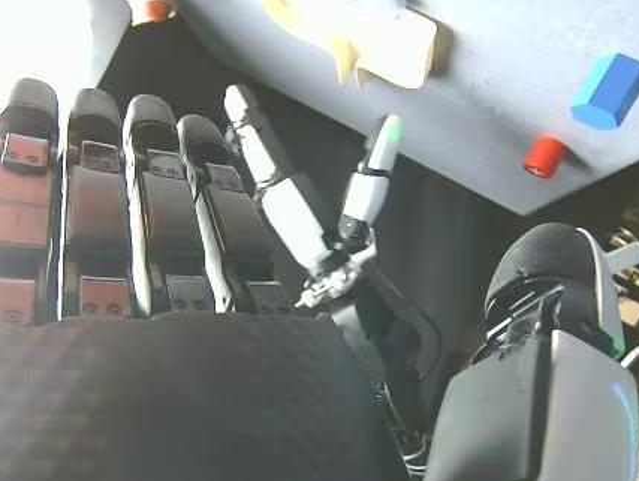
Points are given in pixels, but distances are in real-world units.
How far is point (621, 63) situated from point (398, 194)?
0.60 metres

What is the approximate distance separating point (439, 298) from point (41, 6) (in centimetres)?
75.8

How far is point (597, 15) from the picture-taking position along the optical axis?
30.8 cm

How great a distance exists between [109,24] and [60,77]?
0.10 m

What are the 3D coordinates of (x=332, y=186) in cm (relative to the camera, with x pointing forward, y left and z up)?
(89.4, -2.3, 9.7)

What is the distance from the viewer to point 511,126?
0.53m

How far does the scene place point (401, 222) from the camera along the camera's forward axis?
910 millimetres

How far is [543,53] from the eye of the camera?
1.228ft

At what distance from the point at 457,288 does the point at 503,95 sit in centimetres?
50.1

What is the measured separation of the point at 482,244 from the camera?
92.7 centimetres

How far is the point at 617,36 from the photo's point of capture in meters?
0.32

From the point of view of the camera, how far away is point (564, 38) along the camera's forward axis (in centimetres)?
34.4

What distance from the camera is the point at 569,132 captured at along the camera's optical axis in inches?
18.44

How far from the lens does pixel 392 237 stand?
0.90 metres

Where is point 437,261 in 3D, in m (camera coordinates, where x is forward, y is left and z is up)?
(0.911, -0.217, -0.040)

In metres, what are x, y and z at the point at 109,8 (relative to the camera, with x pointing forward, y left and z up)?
(0.606, 0.268, 0.300)
